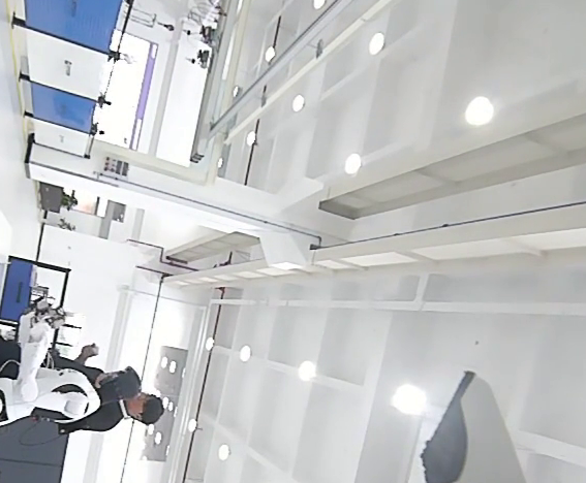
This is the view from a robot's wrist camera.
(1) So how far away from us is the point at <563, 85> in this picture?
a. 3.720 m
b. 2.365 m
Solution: a
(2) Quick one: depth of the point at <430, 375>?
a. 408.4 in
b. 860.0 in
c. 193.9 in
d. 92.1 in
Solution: c
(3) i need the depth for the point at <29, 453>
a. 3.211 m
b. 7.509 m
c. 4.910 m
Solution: c
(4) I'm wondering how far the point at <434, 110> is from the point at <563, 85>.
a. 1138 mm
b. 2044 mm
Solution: a
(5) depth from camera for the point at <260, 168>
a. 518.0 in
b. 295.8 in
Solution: b
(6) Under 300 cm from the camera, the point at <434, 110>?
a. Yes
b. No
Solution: b
